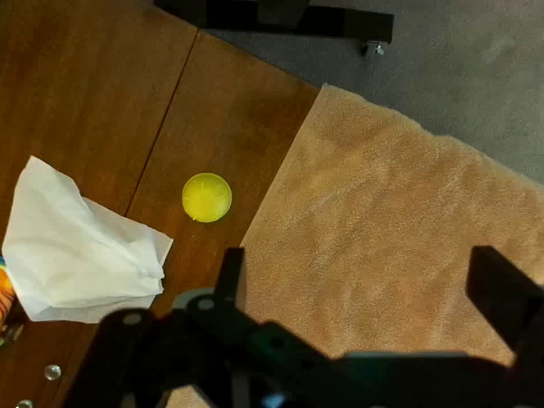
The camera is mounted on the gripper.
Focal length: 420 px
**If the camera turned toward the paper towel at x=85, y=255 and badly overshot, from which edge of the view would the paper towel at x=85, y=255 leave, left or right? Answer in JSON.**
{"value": "right"}

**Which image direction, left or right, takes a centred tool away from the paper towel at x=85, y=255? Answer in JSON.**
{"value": "right"}

